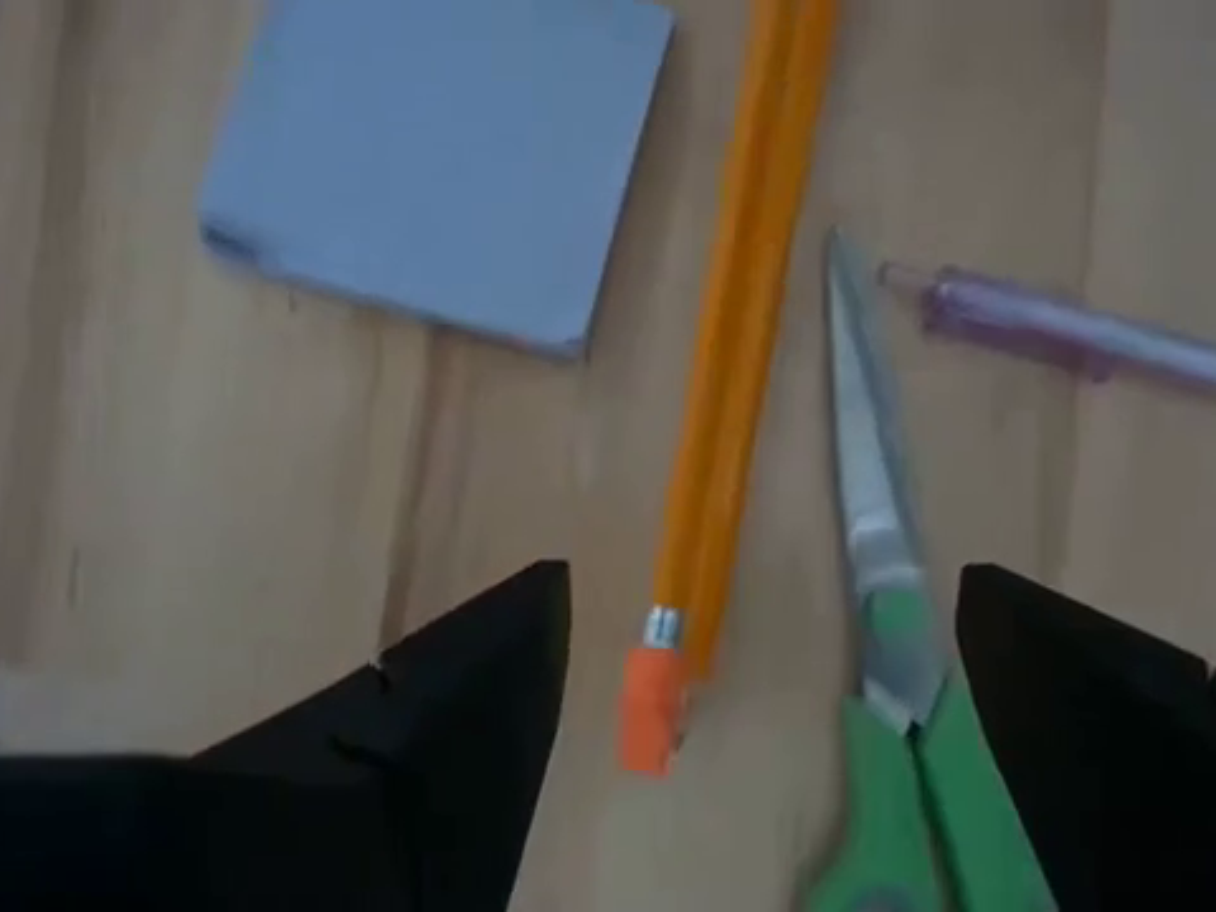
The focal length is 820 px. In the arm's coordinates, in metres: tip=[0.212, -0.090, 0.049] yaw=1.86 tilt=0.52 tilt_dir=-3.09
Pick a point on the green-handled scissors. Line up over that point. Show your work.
Green-handled scissors: pixel (933, 814)
Where the gripper would land: (712, 602)
Offset right in the image ≈ 0.046 m
Offset up in the image ≈ -0.043 m
Image right, in the arm's axes = (cos(yaw), sin(yaw)) = (cos(1.86), sin(1.86)) = (-0.285, 0.958)
Image up, in the arm's axes = (-sin(yaw), cos(yaw)) = (-0.958, -0.285)
Move = offset right × image right + offset up × image up = 0.046 × (-0.285, 0.958) + (-0.043) × (-0.958, -0.285) = (0.028, 0.056) m
Goal = tip + move = (0.212, -0.090) + (0.028, 0.056) = (0.240, -0.034) m
Length of the move = √(0.028² + 0.056²) = 0.063 m
Lined up already (within 0.02 m)? 0.063 ≥ 0.02, so no
